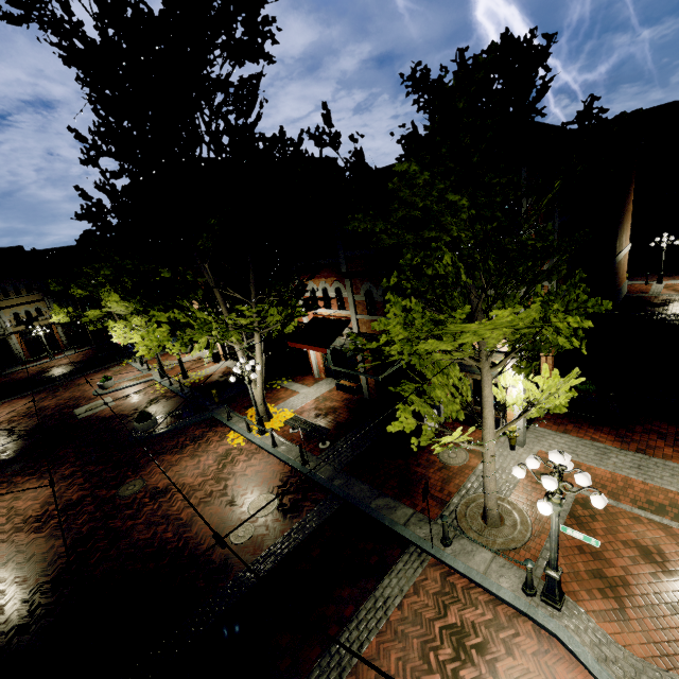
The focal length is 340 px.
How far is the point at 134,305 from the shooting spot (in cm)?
2145

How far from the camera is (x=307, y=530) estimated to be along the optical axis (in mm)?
9977

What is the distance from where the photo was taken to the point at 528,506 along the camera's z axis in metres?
9.34

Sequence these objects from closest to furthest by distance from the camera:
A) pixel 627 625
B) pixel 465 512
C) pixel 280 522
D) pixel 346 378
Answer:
pixel 627 625, pixel 465 512, pixel 280 522, pixel 346 378

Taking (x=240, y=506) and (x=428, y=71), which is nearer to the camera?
(x=428, y=71)

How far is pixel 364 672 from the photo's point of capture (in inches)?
260

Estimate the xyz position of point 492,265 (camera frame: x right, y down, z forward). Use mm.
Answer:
(2233, -1074, 4945)

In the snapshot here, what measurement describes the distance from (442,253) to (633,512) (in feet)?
27.9

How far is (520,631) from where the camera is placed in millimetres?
6789

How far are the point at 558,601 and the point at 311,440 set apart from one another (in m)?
9.18

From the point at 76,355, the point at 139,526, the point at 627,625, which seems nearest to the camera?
the point at 627,625

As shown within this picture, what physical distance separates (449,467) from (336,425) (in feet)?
17.0

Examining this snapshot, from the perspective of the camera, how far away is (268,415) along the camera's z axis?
52.7ft

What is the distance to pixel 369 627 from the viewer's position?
24.0 feet

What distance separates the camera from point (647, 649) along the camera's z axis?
6199mm

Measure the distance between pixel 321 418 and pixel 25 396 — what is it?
2621 centimetres

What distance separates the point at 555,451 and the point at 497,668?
4.26 m

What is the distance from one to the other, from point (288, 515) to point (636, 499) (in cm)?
971

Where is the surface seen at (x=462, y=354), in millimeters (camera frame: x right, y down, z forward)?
(2565, 322, 7105)

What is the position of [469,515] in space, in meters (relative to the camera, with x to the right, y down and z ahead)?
(3.59, 4.84, 9.37)

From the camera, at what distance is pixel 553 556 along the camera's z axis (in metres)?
6.67

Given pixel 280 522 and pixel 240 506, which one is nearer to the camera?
pixel 280 522

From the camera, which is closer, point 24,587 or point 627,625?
point 627,625
